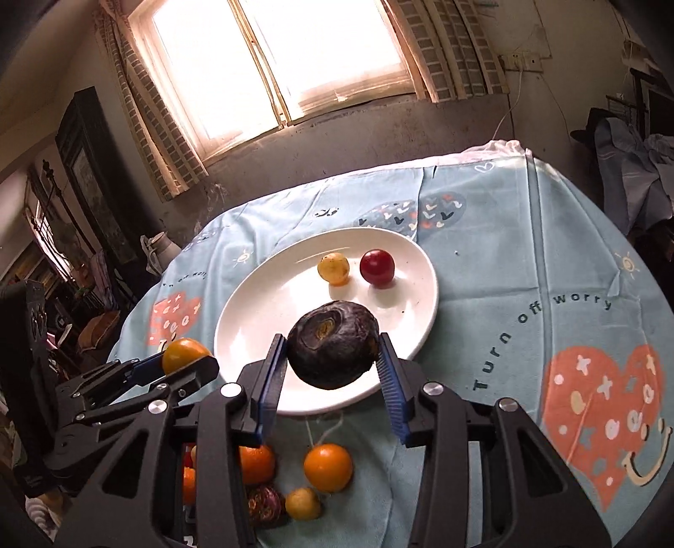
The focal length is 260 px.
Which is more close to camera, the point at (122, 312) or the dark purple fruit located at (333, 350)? the dark purple fruit located at (333, 350)
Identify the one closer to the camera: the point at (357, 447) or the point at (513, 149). the point at (357, 447)
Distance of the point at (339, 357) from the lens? 10.5 cm
